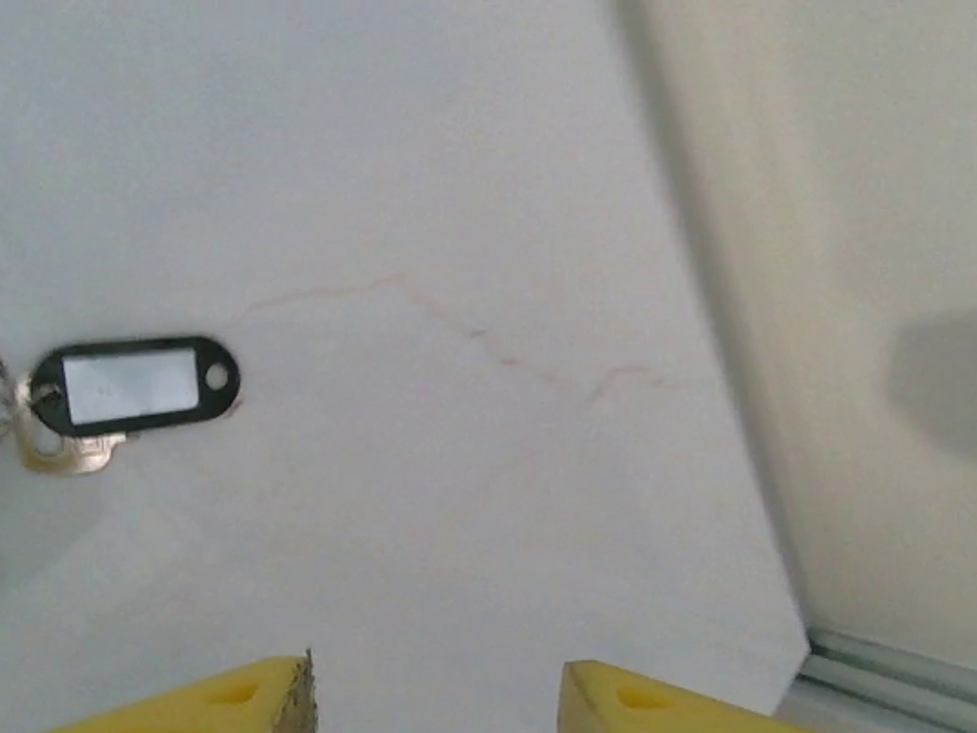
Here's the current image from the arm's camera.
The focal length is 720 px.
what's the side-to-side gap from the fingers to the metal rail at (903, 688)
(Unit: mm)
Right by 276 mm.
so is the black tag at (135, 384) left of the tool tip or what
Yes.
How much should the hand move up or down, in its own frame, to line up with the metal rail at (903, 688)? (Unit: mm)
Down by 247 mm.
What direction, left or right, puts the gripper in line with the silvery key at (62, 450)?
Left.
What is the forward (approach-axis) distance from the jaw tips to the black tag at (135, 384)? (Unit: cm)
8.8 cm.
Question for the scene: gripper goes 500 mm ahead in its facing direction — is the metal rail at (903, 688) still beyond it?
No.
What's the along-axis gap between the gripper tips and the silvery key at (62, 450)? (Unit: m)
0.073 m.
